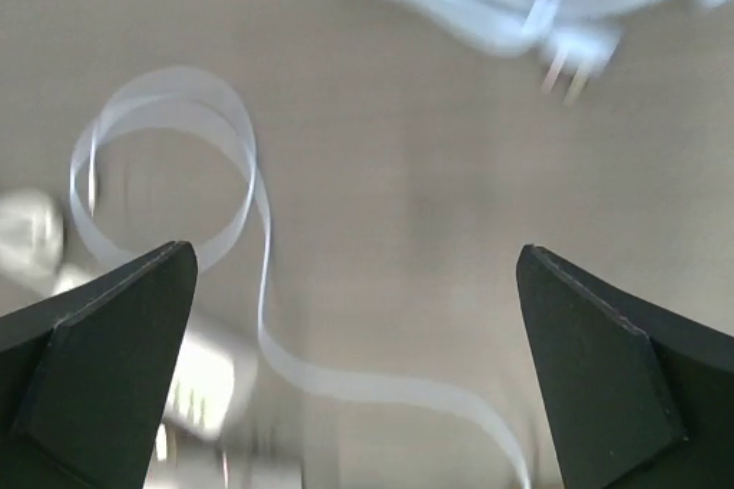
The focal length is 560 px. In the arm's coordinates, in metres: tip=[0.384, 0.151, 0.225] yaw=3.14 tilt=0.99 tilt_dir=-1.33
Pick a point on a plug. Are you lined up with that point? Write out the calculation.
Plug: at (579, 50)
Where the gripper would land if it went straight down: (474, 245)
Gap right in the picture ≈ 0.064 m
Gap up in the picture ≈ 0.114 m
Picture right, in the arm's axes = (cos(yaw), sin(yaw)) = (cos(3.14), sin(3.14)) = (-1.000, 0.002)
Picture up, in the arm's axes = (-sin(yaw), cos(yaw)) = (-0.002, -1.000)
Move = gap right × picture right + gap up × picture up = 0.064 × (-1.000, 0.002) + 0.114 × (-0.002, -1.000) = (-0.064, -0.114) m
Target = tip + move = (0.384, 0.151) + (-0.064, -0.114) = (0.320, 0.037) m
Length of the move = √((-0.064)² + (-0.114)²) = 0.131 m
Lined up (within 0.02 m)? 0.131 ≥ 0.02, so no
